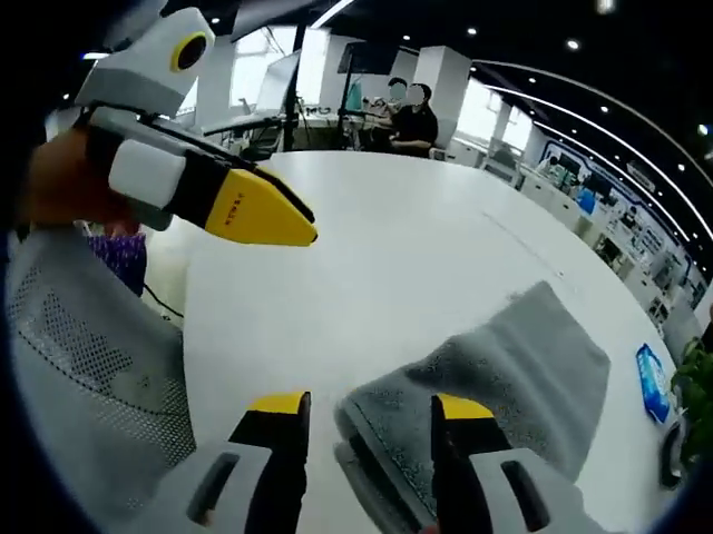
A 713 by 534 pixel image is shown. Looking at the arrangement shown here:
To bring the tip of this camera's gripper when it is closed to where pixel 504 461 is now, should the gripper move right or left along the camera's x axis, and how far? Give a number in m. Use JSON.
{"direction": "right", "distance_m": 0.030}

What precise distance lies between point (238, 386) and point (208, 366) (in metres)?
0.031

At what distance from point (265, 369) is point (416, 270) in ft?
0.634

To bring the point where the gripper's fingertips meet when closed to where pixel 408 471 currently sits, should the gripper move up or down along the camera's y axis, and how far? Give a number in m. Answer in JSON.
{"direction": "down", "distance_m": 0.056}

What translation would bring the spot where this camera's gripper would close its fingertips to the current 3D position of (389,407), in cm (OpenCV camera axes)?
(0.4, 2.6, 1.2)

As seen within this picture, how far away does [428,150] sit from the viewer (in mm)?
1777

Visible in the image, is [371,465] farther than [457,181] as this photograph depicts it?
No

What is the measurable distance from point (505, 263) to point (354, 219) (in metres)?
0.247

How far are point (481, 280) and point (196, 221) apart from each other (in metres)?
0.303

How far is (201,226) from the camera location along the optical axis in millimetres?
69

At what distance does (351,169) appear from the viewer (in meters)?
0.523

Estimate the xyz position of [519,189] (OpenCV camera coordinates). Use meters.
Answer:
(1.743, -1.088, 2.119)

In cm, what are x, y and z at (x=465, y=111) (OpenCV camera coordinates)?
(191.0, -337.5, 337.3)

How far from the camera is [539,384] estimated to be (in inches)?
6.49

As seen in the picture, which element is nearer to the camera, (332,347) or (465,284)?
(332,347)

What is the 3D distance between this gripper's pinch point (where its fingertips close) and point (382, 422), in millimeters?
32

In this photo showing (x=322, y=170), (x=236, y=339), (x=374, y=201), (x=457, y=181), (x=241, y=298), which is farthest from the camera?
(x=457, y=181)

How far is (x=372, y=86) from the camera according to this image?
113.95 inches

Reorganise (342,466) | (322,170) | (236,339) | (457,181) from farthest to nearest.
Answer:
1. (457,181)
2. (322,170)
3. (236,339)
4. (342,466)

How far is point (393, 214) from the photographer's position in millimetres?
372

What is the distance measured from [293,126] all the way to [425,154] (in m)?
1.487

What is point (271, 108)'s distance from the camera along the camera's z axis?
20.98 inches

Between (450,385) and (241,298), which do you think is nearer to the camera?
(450,385)

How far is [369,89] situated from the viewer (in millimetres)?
2924

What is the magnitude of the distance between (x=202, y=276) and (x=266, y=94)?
735 millimetres

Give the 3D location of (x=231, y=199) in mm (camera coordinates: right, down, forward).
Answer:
(-49, -31, 71)

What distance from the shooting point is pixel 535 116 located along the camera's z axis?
340.9 centimetres
